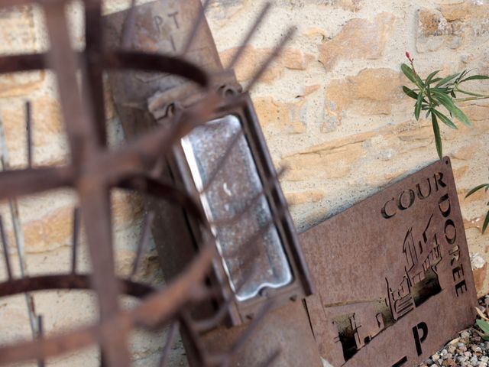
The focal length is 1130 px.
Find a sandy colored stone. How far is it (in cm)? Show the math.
Position in the image: (260, 57)
Opposite edges: (222, 63), (312, 60)
Size in the image = sqrt((312 - 222)^2 + (63 - 60)^2) = 90 px
Real size ≈ 19.9 cm
Depth = focal length * real size / size in the image = 1130 * 19.9 / 90 = 249.9 cm
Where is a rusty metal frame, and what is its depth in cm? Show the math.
Position in the image: (273, 199)
Opposite edges: (225, 86), (277, 306)
Size in the image = sqrt((277 - 225)^2 + (306 - 86)^2) = 226 px
Real size ≈ 42.8 cm
Depth = focal length * real size / size in the image = 1130 * 42.8 / 226 = 214.0 cm
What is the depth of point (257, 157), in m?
2.161
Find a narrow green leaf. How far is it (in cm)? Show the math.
Position in the image: (437, 136)
Opposite edges: (432, 113), (441, 159)
Size in the image = sqrt((441 - 432)^2 + (159 - 113)^2) = 47 px
Real size ≈ 11.2 cm
Depth = focal length * real size / size in the image = 1130 * 11.2 / 47 = 269.3 cm
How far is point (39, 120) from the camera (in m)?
2.212
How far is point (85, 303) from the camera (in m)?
2.331
